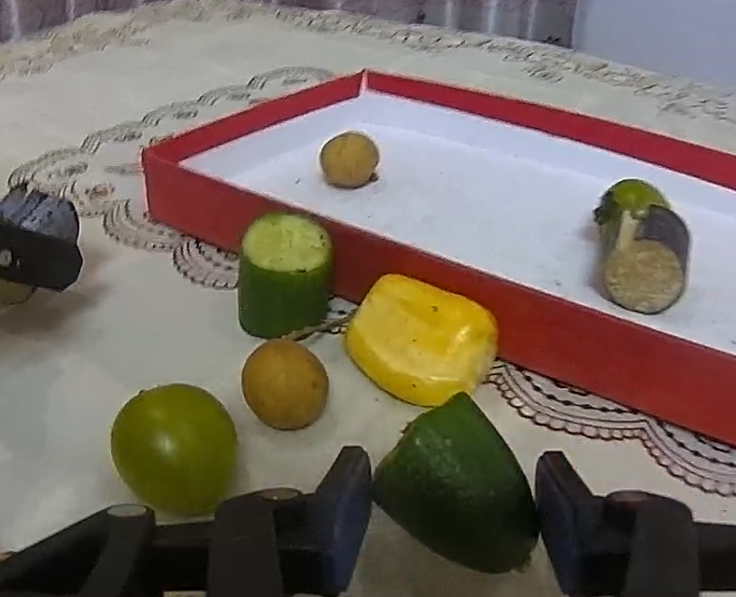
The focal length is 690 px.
Operator: Which sits in front relative to the camera, the point at <663, 387> or the point at <536, 514>?
Robot: the point at <536, 514>
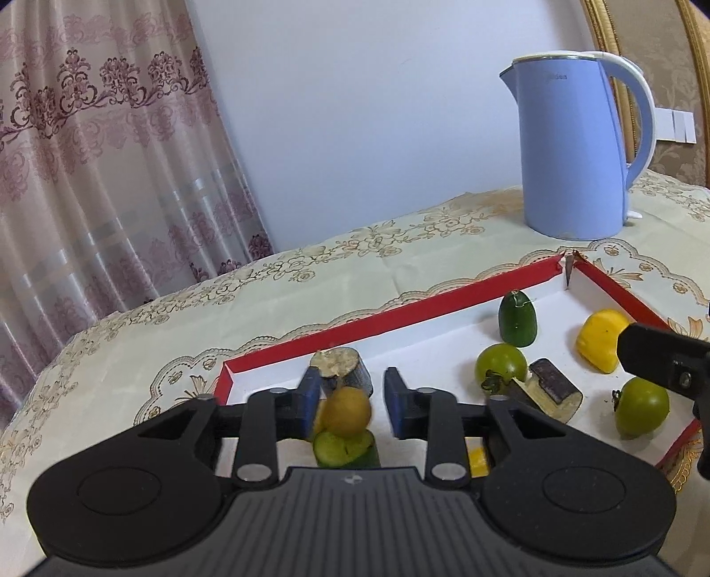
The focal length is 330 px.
Operator: Which sits in front relative to the camera, the point at <496, 410> or the point at <456, 125>?
Robot: the point at <496, 410>
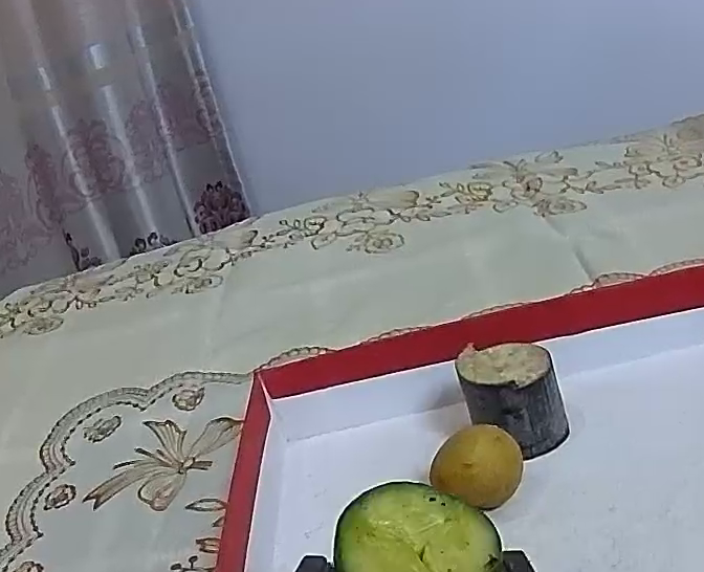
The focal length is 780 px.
Operator: Which sits in front relative to the camera, the point at <264, 280> or the point at <29, 35>?
Robot: the point at <264, 280>
